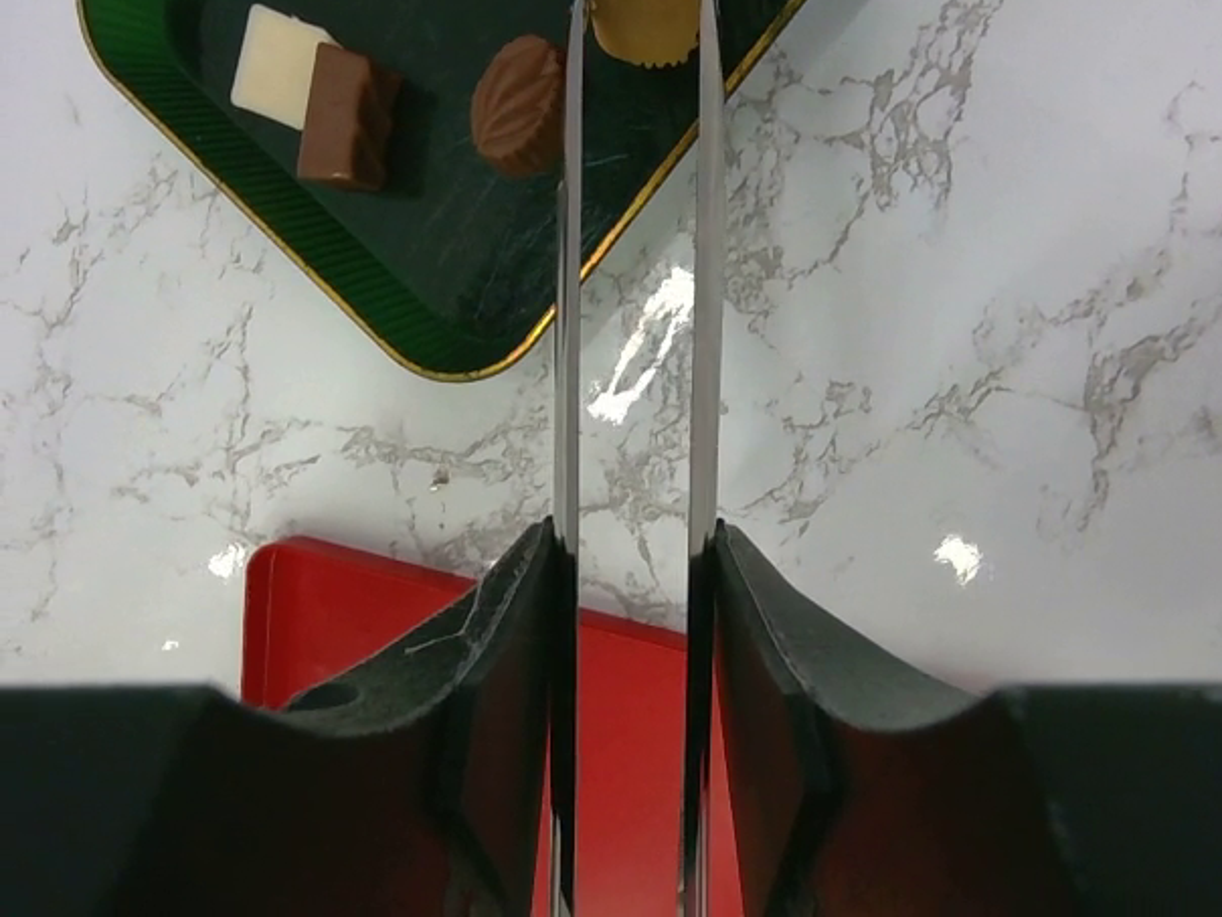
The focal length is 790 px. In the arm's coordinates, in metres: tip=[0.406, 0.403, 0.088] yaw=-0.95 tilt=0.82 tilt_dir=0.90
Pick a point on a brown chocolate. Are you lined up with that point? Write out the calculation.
Brown chocolate: at (518, 88)
Spot straight below the gripper: (708, 486)
Gap right in the picture: about -0.044 m
Gap up in the picture: about 0.103 m
Picture right, in the arm's axes = (cos(yaw), sin(yaw)) = (cos(-0.95), sin(-0.95)) = (0.582, -0.813)
Picture up, in the arm's axes = (-sin(yaw), cos(yaw)) = (0.813, 0.582)
Move = gap right * picture right + gap up * picture up = -0.044 * (0.582, -0.813) + 0.103 * (0.813, 0.582) = (0.058, 0.096) m
Goal = tip + move = (0.406, 0.403) + (0.058, 0.096) = (0.464, 0.499) m
Length of the move = sqrt(0.058^2 + 0.096^2) = 0.112 m
Lined up (within 0.02 m)? 0.112 >= 0.02, so no
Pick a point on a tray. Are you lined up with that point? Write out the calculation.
Tray: at (438, 264)
Spot straight below the gripper: (708, 486)
Gap right in the picture: about -0.079 m
Gap up in the picture: about 0.063 m
Picture right, in the arm's axes = (cos(yaw), sin(yaw)) = (cos(-0.95), sin(-0.95)) = (0.582, -0.813)
Picture up, in the arm's axes = (-sin(yaw), cos(yaw)) = (0.813, 0.582)
Move = gap right * picture right + gap up * picture up = -0.079 * (0.582, -0.813) + 0.063 * (0.813, 0.582) = (0.005, 0.101) m
Goal = tip + move = (0.406, 0.403) + (0.005, 0.101) = (0.411, 0.504) m
Length of the move = sqrt(0.005^2 + 0.101^2) = 0.101 m
Lined up (within 0.02 m)? 0.101 >= 0.02, so no
